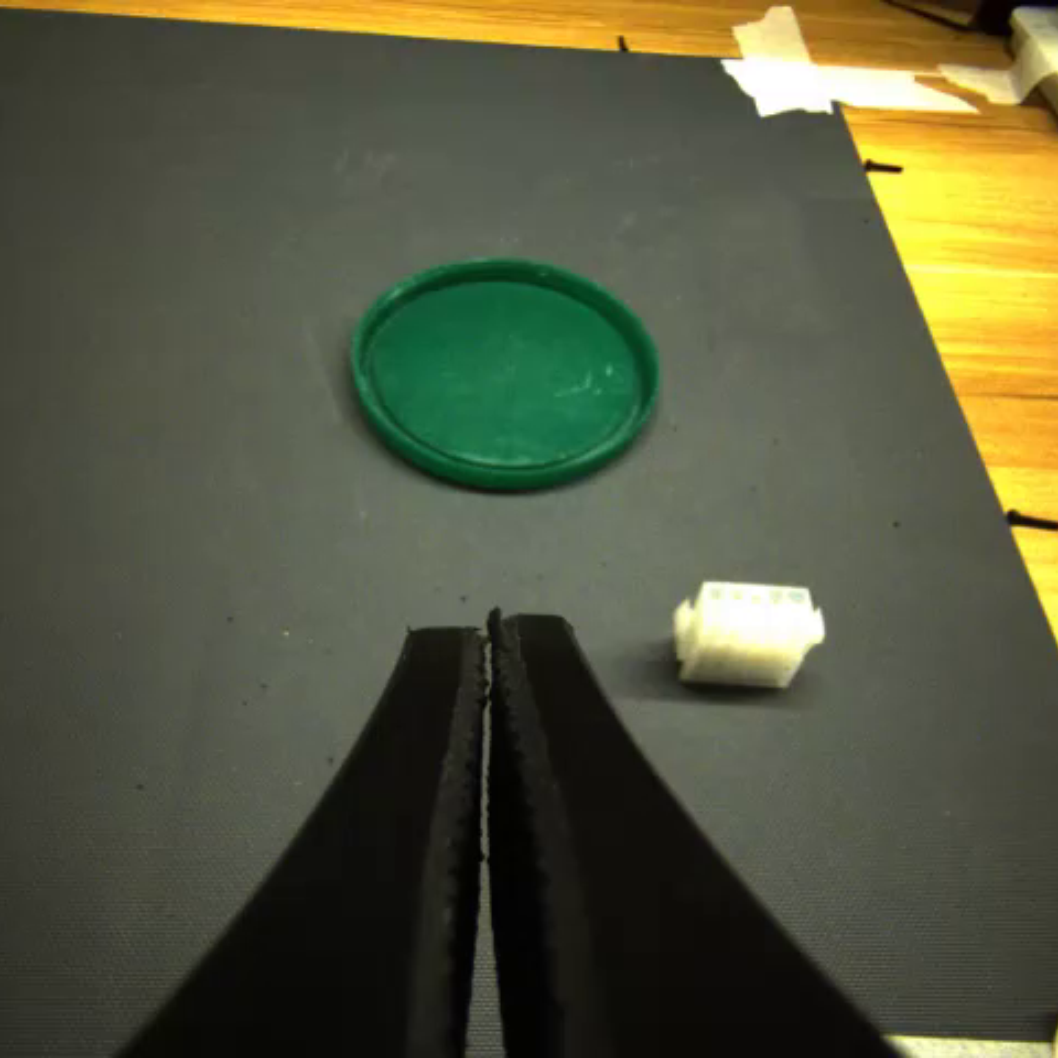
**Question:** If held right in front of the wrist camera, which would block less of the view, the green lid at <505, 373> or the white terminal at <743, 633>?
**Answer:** the white terminal

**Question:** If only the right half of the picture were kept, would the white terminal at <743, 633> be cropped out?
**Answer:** no

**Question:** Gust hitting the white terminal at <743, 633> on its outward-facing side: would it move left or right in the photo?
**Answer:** left

